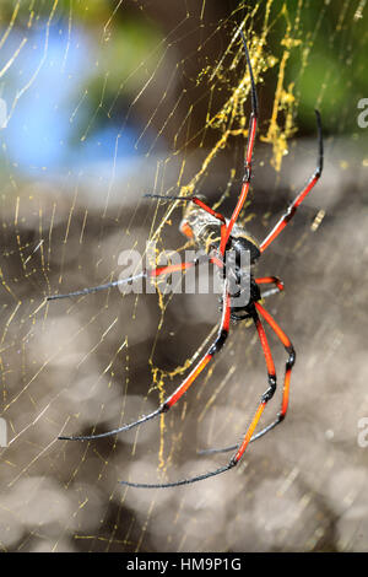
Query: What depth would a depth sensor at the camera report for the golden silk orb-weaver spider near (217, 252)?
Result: I'd say 6.2 inches.
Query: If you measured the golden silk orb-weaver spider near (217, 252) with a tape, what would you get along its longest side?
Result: About 4.3 inches.
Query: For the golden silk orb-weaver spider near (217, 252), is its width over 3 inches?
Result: Nope
